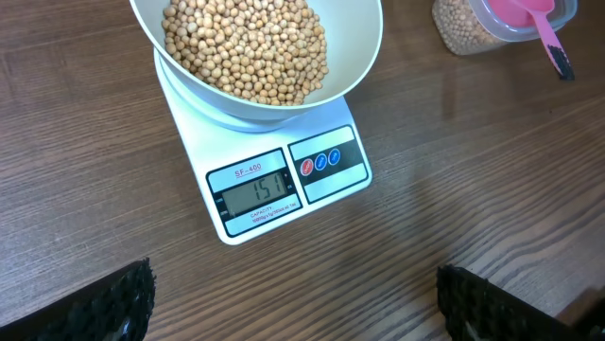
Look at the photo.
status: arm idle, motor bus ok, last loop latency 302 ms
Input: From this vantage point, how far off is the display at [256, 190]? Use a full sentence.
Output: From where the picture was taken, the display at [256, 190] is about 25.5 centimetres away.
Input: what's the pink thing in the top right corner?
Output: It's a pink plastic scoop or spoon resting on a clear container.
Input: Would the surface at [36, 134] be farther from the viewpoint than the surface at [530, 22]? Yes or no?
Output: no
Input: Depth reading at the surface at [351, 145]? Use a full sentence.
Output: From where the picture was taken, the surface at [351, 145] is about 29.0 centimetres away.
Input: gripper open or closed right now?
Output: The gripper is open.
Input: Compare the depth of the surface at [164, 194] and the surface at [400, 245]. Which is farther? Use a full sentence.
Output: Given the surface at [164, 194] and the surface at [400, 245], the farther one from the lens is the surface at [400, 245].
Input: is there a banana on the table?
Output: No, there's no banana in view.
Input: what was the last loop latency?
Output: 302 ms
